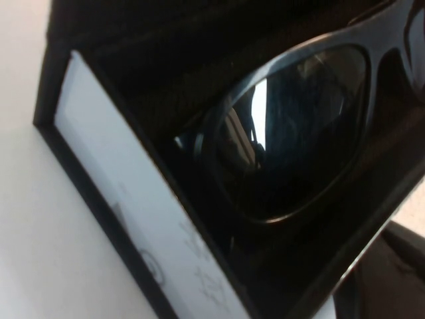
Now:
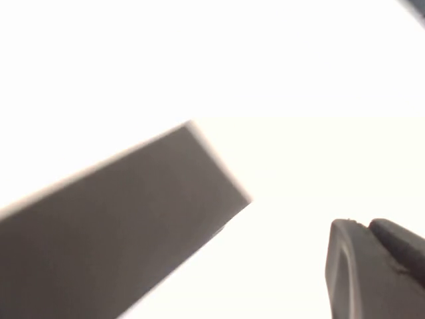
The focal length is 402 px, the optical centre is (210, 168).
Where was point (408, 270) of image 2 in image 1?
on the gripper
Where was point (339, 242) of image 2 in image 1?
on the gripper
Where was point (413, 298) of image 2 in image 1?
on the gripper
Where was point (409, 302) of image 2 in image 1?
on the gripper
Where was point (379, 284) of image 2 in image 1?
on the gripper
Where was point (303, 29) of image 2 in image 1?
out of view
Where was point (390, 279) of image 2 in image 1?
on the gripper
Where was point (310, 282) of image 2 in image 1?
out of view
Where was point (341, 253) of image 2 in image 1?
on the gripper
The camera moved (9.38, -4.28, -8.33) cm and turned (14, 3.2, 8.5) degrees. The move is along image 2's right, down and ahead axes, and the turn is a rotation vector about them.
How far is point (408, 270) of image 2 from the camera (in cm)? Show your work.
Match in image 1: it moves with the camera, so can't triangulate
Depth ≈ 8.2 cm
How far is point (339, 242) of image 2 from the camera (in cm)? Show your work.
Match in image 1: it moves with the camera, so can't triangulate
Depth ≈ 9.9 cm
